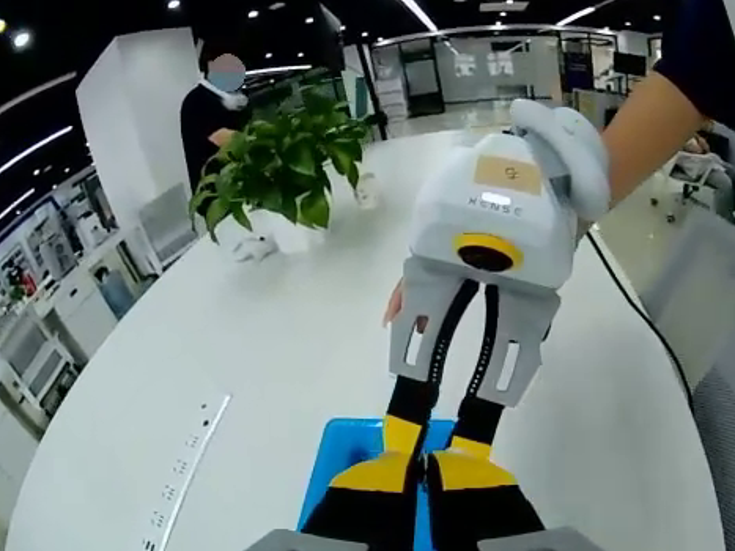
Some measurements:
depth from camera for the surface at x=142, y=325

The surface at x=142, y=325 sits about 27.6 inches away.

Check whether the distance from the camera to the surface at x=540, y=92 is below 300 inches. True or false?

true

Is the potted plant seen at x=287, y=162 set back farther from the camera than the surface at x=205, y=186? True or false?

false

For this image, is the surface at x=233, y=362 less than 9 inches away from the camera? True or false?

false

Depth check: which is nearer the camera, the surface at x=273, y=77 or the surface at x=603, y=353?

the surface at x=603, y=353

What's the depth of the surface at x=513, y=318 in this frame?

I'd estimate 6.0 inches.

